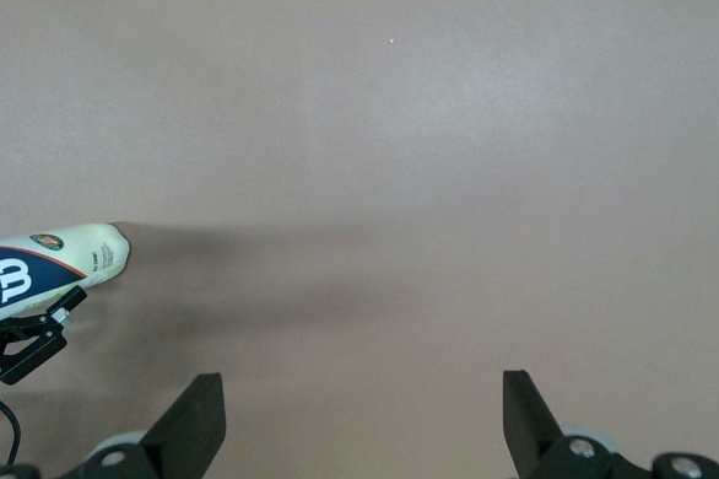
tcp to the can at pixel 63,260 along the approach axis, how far About 12.1 inches.
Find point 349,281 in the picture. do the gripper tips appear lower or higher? Lower.
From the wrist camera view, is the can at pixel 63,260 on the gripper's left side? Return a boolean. True
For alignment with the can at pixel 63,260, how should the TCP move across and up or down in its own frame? 12.5 inches to the left, 1.2 inches down.
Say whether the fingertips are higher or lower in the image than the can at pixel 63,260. Lower.
